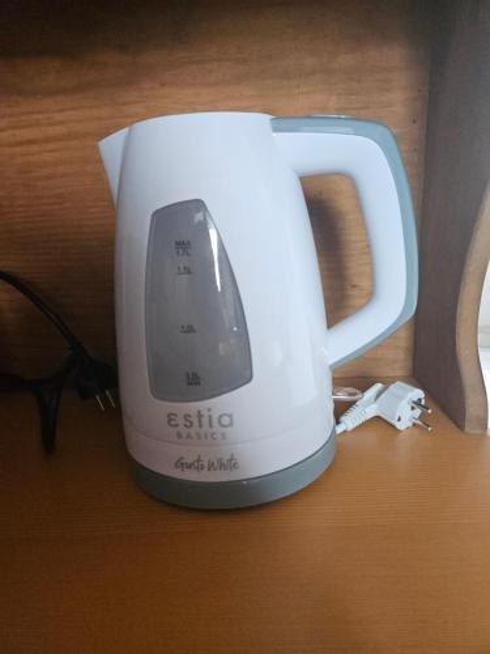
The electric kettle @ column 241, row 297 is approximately 23.7 cm in width.
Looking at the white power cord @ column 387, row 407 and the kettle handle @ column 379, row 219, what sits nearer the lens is the kettle handle.
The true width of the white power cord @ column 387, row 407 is 3.7 cm.
